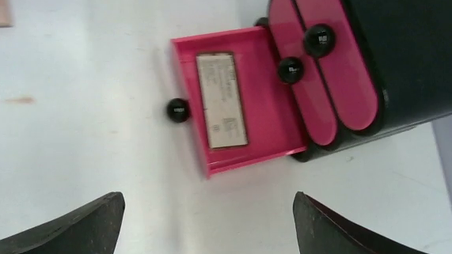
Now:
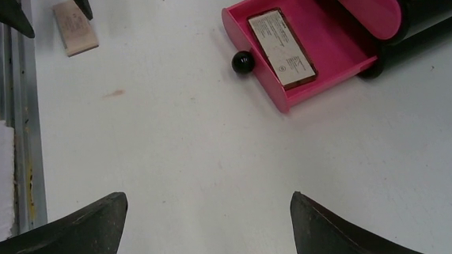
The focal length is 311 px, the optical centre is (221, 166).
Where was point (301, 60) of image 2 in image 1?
[238, 124]
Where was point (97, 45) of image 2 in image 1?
[9, 26]
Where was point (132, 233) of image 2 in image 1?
out of view
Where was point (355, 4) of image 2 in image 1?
[302, 96]
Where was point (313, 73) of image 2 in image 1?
[245, 142]
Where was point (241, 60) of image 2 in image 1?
[175, 110]
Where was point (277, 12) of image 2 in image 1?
[230, 57]
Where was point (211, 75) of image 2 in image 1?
[141, 108]
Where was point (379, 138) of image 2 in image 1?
[285, 221]
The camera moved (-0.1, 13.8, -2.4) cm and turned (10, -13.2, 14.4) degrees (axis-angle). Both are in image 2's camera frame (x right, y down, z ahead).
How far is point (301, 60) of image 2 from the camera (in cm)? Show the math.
Same point in image 1: (238, 124)
Lens distortion: small
Corrected for the turn = (238, 124) rotated by (-10, 13.2, -14.4) degrees = (306, 165)
Parallax in y = 165 - 60 = 105 px
Pixels from centre = 165 - 166 = -1 px
Depth = (focal length × move down - pixels from centre × move ahead) / parallax = (311 × 13.8 - (-1) × (-2.4)) / 105 = (4291.8 - 2.4) / 105 = 4289.4 / 105 = 40.9 cm
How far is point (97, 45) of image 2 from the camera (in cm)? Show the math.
Same point in image 1: (9, 26)
Lens distortion: small
Corrected for the turn = (9, 26) rotated by (-10, 13.2, -14.4) degrees = (91, 138)
Parallax in y = 138 - 45 = 93 px
Pixels from centre = 138 - 166 = -28 px
Depth = (focal length × move down - pixels from centre × move ahead) / parallax = (311 × 13.8 - (-28) × (-2.4)) / 93 = (4291.8 - 67.2) / 93 = 4224.6 / 93 = 45.4 cm
